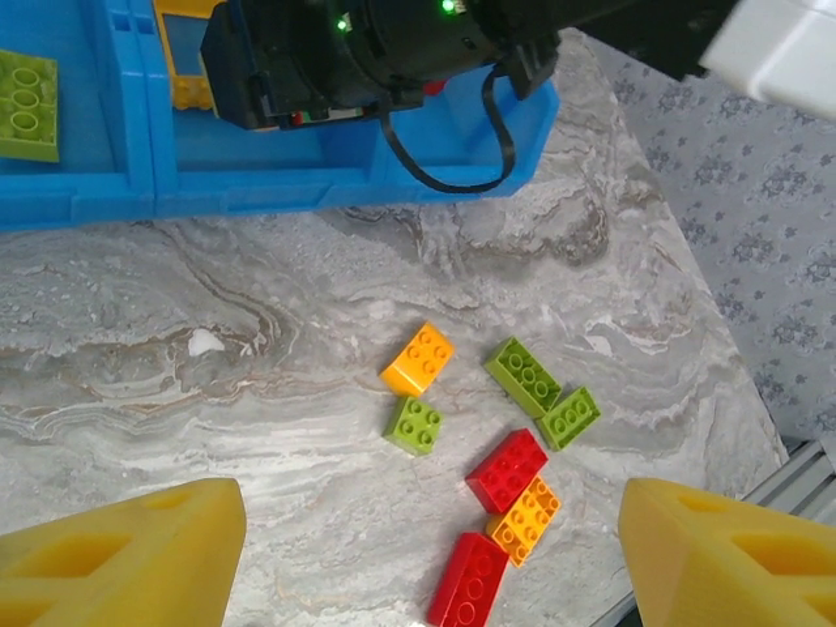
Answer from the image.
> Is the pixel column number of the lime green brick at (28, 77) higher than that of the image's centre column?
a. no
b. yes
a. no
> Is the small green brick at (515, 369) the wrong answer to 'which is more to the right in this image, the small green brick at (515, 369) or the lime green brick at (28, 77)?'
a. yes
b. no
b. no
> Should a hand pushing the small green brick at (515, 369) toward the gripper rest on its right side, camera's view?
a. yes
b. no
a. yes
